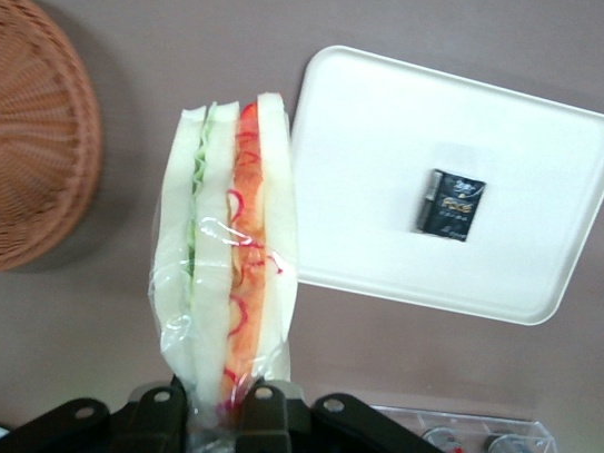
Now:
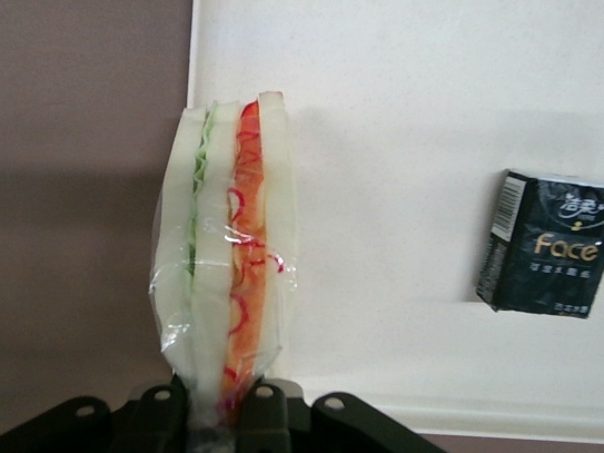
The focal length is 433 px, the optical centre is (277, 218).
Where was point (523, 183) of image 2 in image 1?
[441, 174]
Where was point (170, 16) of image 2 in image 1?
[291, 80]
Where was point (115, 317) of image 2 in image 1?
hidden
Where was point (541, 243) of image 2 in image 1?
[445, 201]
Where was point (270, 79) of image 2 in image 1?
[332, 113]
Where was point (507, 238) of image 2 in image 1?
[432, 199]
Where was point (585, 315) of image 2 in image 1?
[464, 239]
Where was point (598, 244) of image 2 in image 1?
[471, 205]
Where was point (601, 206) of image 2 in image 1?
[472, 187]
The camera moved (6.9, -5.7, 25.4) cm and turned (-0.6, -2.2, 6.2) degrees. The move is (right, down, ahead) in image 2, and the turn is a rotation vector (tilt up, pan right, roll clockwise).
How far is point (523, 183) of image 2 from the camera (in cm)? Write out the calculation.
Same point in image 1: (441, 174)
Lens distortion: small
Without the rotation = (441, 174) rotated by (0.6, 2.2, -6.2) degrees = (454, 150)
Disparity in x = 454 − 523 = -69 px
Pixels from centre = 454 − 277 = 177 px
Depth = (focal length × move right − pixels from centre × move ahead) ÷ disparity = (433 × 6.9 − 177 × 25.4) ÷ (-69) = (2987.7 − 4495.8) ÷ (-69) = -1508.1 ÷ (-69) = 21.9 cm
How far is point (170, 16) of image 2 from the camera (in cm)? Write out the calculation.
Same point in image 1: (291, 80)
Lens distortion: small
Without the rotation = (291, 80) rotated by (0.6, 2.2, -6.2) degrees = (292, 73)
Disparity in x = 292 − 170 = 122 px
Pixels from centre = 292 − 277 = 15 px
Depth = (focal length × move right − pixels from centre × move ahead) ÷ disparity = (433 × 6.9 − 15 × 25.4) ÷ 122 = (2987.7 − 381) ÷ 122 = 2606.7 ÷ 122 = 21.4 cm
